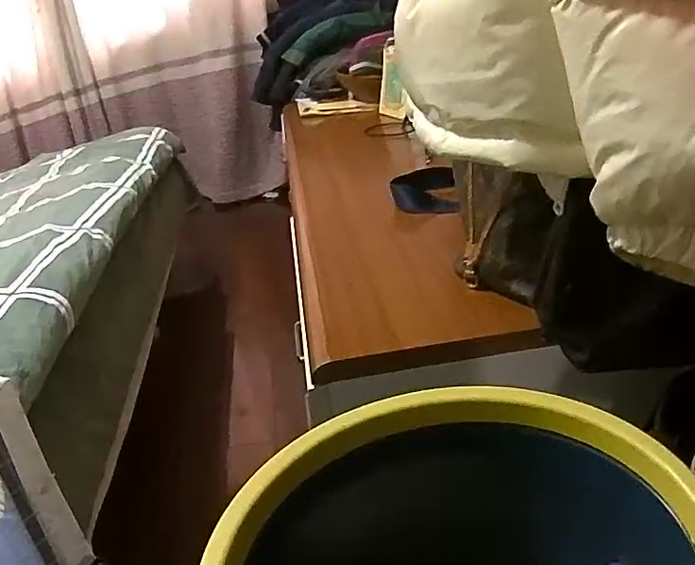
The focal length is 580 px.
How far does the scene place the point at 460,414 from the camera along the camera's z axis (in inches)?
12.06

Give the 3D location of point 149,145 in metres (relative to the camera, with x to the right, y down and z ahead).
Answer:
(-0.661, -0.488, 1.863)

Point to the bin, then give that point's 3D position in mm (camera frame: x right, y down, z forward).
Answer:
(692,485), at (165, 88, 227)

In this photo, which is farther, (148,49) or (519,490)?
(148,49)

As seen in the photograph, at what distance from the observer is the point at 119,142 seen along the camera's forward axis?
6.346 feet

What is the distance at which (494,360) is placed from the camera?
59.5cm

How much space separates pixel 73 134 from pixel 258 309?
1565 millimetres

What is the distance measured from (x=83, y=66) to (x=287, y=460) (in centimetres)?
292.8

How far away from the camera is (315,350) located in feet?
2.01

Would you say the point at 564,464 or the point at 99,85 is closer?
the point at 564,464

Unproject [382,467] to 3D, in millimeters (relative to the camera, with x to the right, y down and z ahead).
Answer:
(20, 101, 308)

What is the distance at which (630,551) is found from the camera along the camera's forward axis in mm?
257

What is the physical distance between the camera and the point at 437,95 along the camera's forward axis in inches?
13.44

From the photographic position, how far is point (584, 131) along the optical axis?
0.821 ft

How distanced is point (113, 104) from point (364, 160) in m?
2.03

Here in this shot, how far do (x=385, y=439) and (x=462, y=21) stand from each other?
0.23m

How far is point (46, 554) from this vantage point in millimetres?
412

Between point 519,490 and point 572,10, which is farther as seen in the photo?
point 519,490
